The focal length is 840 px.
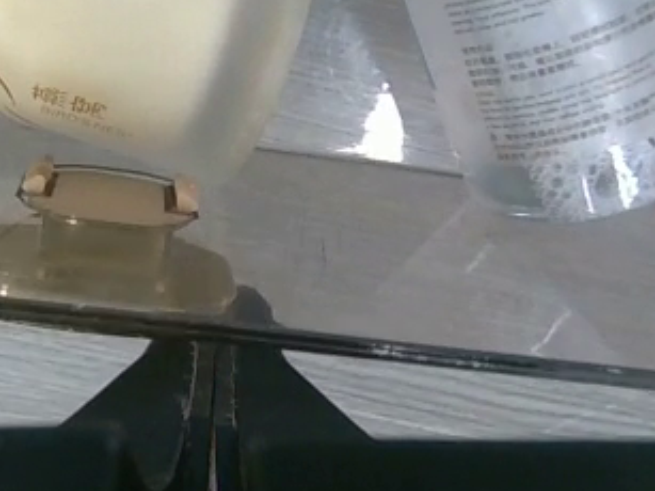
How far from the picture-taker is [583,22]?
0.366 feet

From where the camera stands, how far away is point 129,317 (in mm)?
110

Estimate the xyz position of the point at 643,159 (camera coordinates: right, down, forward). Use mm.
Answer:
(44, -12, 121)

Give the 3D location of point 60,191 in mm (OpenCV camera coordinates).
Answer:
(-38, -8, 116)

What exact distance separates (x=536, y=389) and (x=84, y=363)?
0.149m

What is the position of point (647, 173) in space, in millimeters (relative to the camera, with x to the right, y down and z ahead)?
(45, -10, 122)

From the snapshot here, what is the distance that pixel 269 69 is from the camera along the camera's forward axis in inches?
4.25

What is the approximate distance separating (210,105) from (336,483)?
0.079m

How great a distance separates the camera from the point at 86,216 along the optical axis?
0.116m

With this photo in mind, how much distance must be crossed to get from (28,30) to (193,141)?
0.99 inches

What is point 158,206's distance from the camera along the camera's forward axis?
0.117 m

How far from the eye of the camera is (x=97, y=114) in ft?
0.345

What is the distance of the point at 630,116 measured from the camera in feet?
0.388

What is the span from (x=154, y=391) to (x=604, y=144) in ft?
0.230

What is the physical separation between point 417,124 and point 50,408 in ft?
0.469

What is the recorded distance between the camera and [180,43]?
10.4cm

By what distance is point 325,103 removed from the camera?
0.238 meters

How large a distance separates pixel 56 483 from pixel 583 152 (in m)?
0.101
